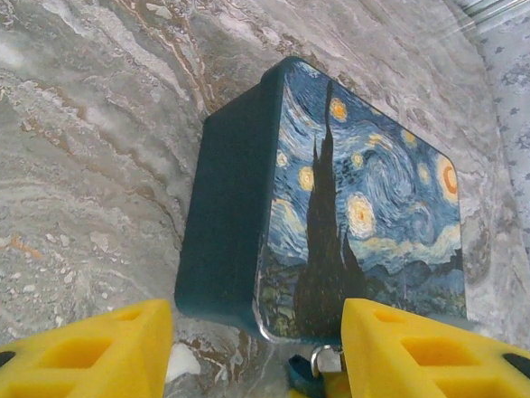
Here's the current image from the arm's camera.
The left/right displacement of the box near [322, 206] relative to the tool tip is 0.030 m to the right.
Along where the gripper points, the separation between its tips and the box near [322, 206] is 0.073 m.
